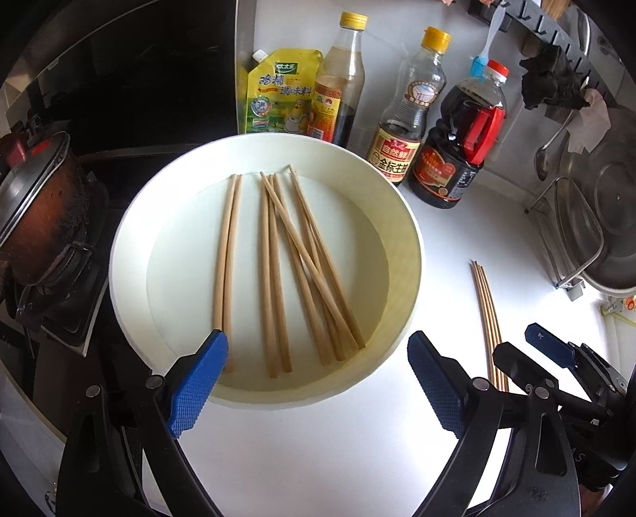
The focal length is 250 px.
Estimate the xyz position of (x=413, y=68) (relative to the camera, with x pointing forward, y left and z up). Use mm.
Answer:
(197, -110, 227)

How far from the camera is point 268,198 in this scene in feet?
0.920

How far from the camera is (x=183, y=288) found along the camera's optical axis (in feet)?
0.692

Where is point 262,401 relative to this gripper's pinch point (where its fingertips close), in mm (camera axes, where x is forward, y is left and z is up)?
(4, 35, -51)

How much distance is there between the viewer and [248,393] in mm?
158

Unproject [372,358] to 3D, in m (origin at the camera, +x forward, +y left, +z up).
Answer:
(0.162, -0.038, -0.066)

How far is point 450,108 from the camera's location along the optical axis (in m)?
0.241

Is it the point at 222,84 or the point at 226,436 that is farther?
the point at 222,84

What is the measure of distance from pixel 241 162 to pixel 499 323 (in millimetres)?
414

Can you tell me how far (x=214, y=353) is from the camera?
9.7 centimetres

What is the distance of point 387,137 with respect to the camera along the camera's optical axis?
0.922ft

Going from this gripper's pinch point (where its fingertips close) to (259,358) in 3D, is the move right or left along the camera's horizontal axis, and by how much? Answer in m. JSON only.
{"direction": "left", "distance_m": 0.049}

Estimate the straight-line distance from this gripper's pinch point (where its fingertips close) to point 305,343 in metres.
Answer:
0.081

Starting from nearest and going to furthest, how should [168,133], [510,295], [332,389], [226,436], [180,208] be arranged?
[332,389] < [226,436] < [180,208] < [510,295] < [168,133]

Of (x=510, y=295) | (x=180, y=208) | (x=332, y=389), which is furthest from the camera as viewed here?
(x=510, y=295)

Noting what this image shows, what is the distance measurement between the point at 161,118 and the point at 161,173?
0.201 meters

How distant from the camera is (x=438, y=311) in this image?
0.874 ft

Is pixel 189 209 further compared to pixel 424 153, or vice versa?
pixel 424 153

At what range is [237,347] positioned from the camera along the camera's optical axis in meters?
0.193

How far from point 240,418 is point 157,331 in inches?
4.33

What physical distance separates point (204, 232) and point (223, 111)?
0.210 metres

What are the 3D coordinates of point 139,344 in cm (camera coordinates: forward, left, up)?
(13.2, 12.7, -5.6)

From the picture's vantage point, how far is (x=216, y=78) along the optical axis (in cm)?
25.0

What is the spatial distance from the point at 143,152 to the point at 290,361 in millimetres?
462

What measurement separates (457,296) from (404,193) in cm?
18.4

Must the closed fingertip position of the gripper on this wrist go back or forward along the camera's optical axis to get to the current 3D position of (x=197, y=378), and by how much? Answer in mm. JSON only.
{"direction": "back", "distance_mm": 52}

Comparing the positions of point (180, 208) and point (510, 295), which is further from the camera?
point (510, 295)
